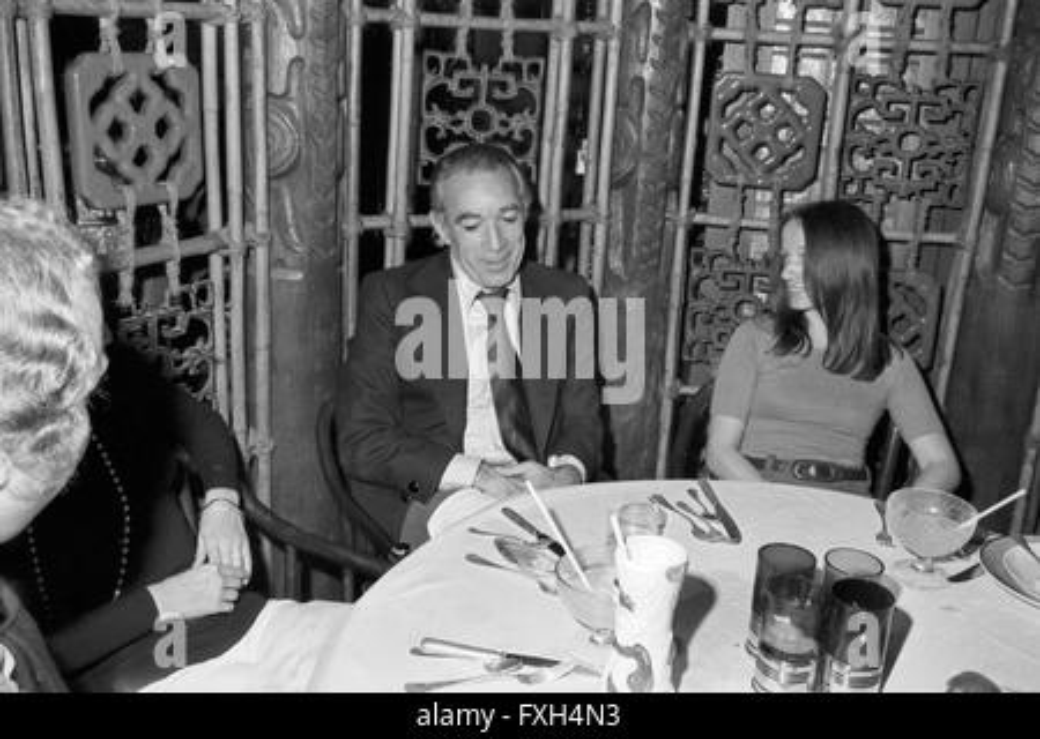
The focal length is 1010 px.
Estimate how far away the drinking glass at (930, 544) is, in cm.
162.8
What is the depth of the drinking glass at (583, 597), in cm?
141.1
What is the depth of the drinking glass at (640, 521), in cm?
163.2
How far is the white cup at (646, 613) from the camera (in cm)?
124.9
